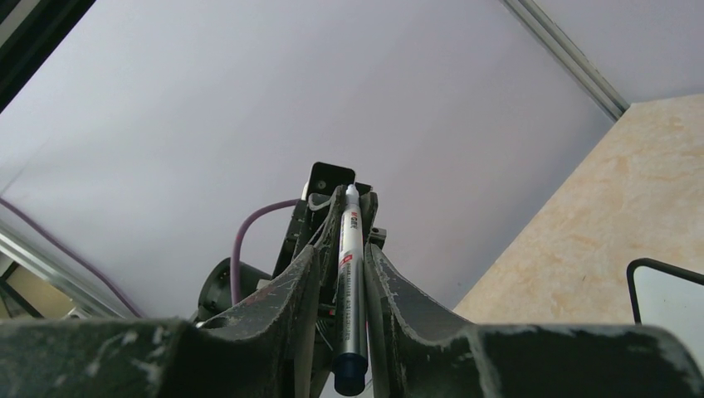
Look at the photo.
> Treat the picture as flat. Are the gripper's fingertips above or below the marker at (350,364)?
Above
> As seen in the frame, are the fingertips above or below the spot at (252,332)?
Above
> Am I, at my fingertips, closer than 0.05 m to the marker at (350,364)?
Nope
